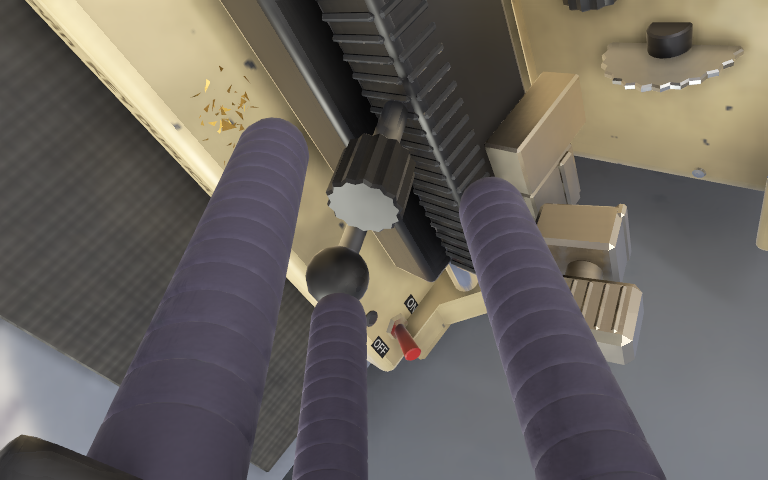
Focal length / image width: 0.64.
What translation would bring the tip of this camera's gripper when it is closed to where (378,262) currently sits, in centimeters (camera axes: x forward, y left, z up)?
(14.9, -0.1, -1.9)

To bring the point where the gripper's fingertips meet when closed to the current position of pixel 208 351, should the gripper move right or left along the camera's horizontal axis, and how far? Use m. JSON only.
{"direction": "left", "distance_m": 0.016}

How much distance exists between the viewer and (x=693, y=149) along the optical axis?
0.290m

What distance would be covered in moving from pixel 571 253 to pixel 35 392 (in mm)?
240

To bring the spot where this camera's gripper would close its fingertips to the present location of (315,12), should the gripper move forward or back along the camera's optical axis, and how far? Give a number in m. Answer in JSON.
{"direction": "forward", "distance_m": 0.034}

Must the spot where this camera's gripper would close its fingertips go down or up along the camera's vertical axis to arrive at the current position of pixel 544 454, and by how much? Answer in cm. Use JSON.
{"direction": "down", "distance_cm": 3.7}

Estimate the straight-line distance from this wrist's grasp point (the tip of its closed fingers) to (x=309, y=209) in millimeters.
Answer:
108

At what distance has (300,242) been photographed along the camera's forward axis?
0.806 ft

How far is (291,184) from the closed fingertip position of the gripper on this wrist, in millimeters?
44

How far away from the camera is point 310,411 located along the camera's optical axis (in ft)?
0.386

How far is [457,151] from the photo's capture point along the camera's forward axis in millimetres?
198

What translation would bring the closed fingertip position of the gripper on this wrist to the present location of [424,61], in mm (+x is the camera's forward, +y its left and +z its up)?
(31, -18, 55)

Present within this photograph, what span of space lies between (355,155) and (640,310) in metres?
0.117

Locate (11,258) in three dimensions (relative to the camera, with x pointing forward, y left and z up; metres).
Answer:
(0.198, 0.148, -0.007)

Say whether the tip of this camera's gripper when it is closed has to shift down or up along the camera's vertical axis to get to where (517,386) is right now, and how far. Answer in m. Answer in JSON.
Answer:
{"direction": "down", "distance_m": 0.031}

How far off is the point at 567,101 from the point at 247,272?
184 millimetres

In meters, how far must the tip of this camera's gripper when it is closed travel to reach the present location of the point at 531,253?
0.053

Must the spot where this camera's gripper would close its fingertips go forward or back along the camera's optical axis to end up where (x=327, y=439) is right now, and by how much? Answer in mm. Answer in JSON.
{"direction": "back", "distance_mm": 31}

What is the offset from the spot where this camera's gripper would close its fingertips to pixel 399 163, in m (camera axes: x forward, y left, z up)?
(0.018, -0.009, 0.018)

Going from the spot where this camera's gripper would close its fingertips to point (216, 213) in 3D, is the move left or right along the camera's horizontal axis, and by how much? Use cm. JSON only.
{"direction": "left", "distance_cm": 2.3}
